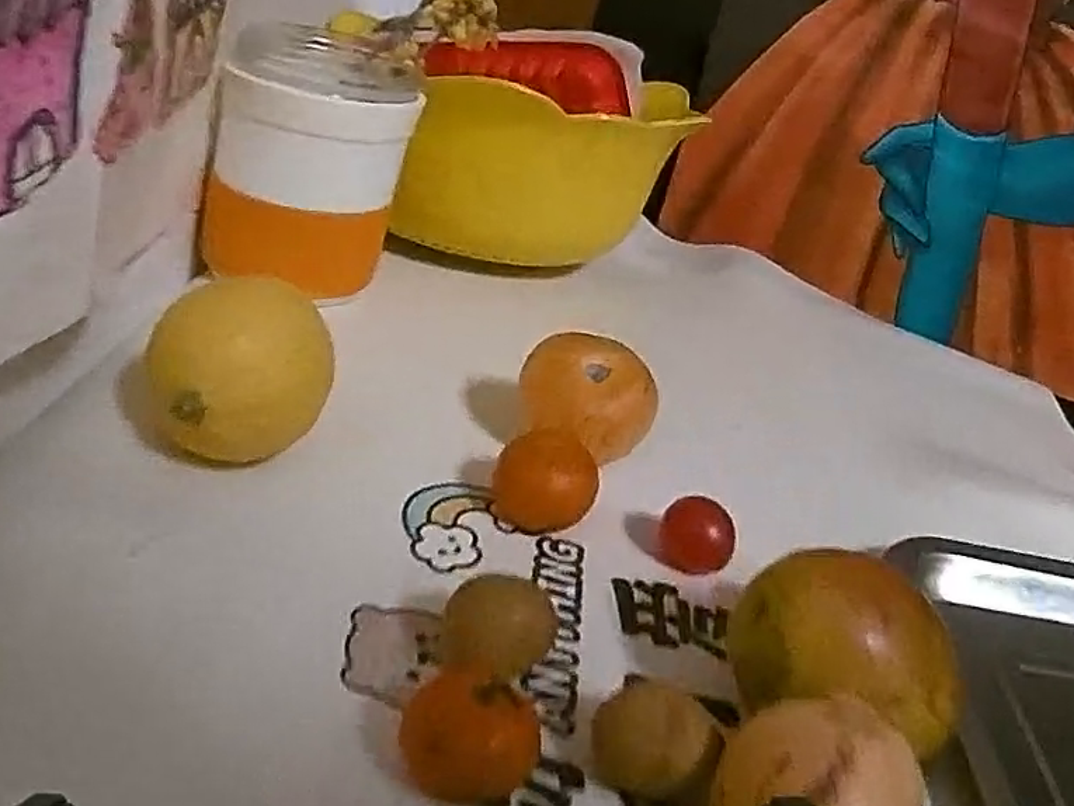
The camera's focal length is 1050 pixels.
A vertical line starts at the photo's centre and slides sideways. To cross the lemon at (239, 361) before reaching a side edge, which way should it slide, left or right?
left
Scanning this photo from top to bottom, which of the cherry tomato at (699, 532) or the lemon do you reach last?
the cherry tomato
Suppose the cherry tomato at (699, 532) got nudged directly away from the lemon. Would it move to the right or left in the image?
right
